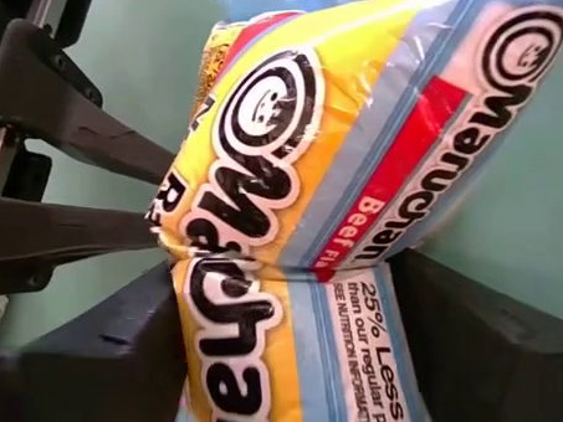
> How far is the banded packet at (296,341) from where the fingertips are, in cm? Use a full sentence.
The gap from the gripper tips to the banded packet at (296,341) is around 3.9 cm.
